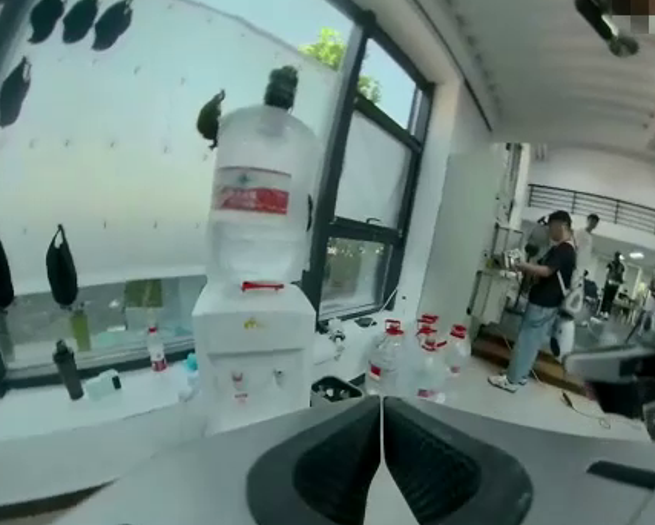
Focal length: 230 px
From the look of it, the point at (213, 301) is 1.8 ft from the camera.
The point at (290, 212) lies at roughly 1.9 ft from the camera.
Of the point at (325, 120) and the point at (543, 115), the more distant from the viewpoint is the point at (543, 115).
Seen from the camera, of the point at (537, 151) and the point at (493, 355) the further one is the point at (537, 151).
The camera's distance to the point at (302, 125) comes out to 1.8 ft.
